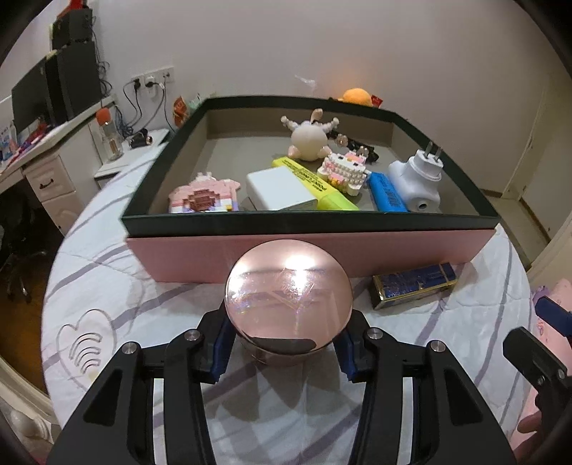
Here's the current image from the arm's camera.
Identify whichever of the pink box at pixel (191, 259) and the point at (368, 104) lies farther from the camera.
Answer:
the point at (368, 104)
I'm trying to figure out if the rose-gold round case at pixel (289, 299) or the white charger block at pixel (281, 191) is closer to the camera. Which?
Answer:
the rose-gold round case
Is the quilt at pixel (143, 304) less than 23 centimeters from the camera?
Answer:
yes
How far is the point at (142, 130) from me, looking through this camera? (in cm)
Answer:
91 centimeters
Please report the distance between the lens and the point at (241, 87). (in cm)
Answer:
90 centimeters
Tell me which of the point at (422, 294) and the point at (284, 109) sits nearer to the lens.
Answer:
the point at (422, 294)
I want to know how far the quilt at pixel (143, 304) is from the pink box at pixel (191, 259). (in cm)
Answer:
5 centimeters
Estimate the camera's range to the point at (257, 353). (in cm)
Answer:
8 centimeters
